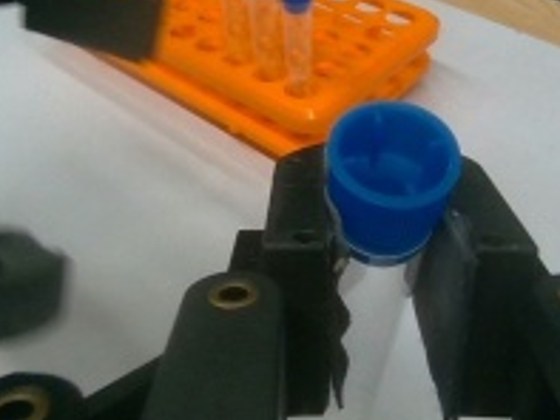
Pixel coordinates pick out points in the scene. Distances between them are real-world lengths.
The spot at (112, 106) lies at a distance from the spot at (419, 188) of about 341 mm.
As far as I can tell, the spot at (137, 324) is 279 mm from the camera.
The spot at (419, 188) lies at roughly 74 mm from the camera.
The z-distance from the camera to the spot at (467, 109) is 368 mm.
From the viewpoint of this photo, the spot at (18, 322) is 109 mm away.
The difference in camera distance, the spot at (4, 126) minus the spot at (154, 231), is 64 mm.
The spot at (112, 106) is at a depth of 387 mm.
The actual distance between the spot at (18, 322) and the spot at (467, 109) is close to 314 mm.
